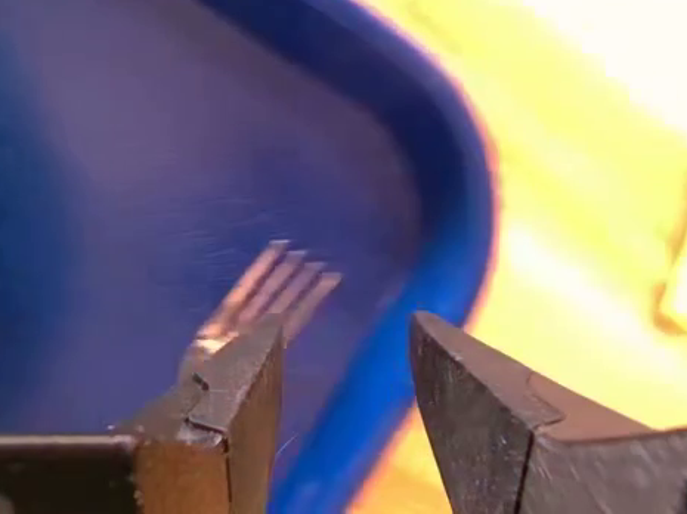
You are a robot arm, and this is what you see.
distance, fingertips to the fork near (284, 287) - 66 mm
